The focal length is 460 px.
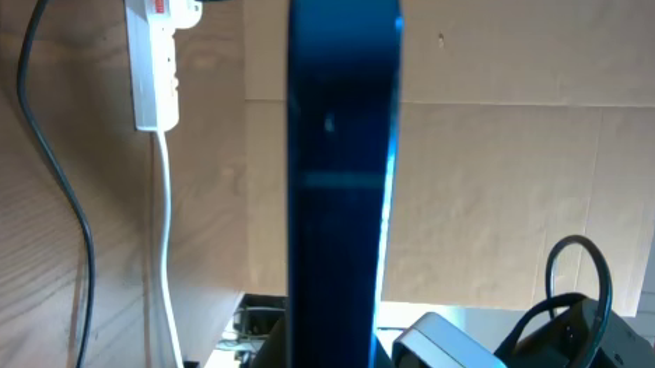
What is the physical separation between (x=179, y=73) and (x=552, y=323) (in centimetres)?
49.0

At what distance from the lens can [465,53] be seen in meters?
0.82

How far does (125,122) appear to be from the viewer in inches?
17.19

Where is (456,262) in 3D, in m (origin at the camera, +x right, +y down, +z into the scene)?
(0.259, 0.157, 0.913)

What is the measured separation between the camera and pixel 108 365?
0.42 m

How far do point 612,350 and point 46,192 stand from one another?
37.2cm

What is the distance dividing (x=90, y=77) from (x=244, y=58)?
52.2cm

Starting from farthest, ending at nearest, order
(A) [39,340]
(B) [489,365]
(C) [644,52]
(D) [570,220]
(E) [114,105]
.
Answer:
1. (D) [570,220]
2. (C) [644,52]
3. (E) [114,105]
4. (A) [39,340]
5. (B) [489,365]

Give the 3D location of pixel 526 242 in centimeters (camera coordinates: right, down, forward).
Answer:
(39.0, 11.5, 88.8)

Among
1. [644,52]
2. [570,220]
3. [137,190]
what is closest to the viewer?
[137,190]

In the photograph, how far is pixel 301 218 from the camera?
53 mm

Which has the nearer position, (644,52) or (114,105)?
(114,105)

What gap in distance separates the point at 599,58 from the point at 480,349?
79.9 centimetres

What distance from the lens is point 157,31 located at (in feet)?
1.44

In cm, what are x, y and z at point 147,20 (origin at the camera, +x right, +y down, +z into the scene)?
(-16.6, -15.1, 41.6)

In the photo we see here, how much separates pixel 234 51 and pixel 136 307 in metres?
0.49

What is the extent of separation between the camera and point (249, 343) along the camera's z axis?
3080mm

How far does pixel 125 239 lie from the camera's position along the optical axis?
447 mm

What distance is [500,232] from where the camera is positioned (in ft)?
2.92

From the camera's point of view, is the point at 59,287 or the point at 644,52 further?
the point at 644,52

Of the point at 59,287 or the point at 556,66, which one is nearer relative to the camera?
the point at 59,287

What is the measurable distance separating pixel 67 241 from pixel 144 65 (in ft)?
0.59

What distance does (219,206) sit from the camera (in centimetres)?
74.9
